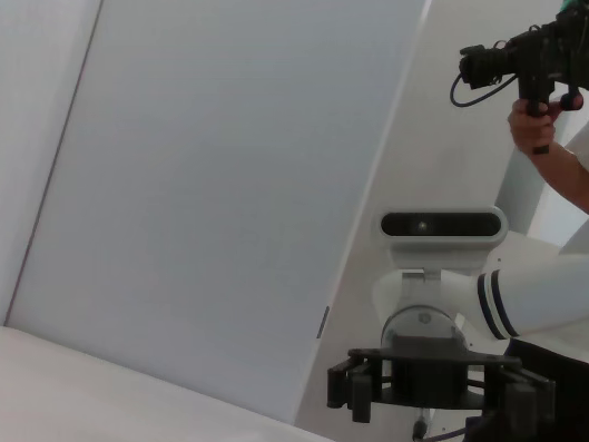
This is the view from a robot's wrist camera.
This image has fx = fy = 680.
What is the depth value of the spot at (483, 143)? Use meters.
It's 2.053 meters away.
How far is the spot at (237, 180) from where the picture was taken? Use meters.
About 0.832 meters.
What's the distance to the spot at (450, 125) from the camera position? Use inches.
Looks like 80.9 inches.
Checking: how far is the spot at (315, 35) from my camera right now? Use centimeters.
It's roughly 83.2 centimeters from the lens.
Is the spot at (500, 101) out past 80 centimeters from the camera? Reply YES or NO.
YES
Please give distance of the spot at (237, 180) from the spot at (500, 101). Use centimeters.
About 142.6 centimeters apart.
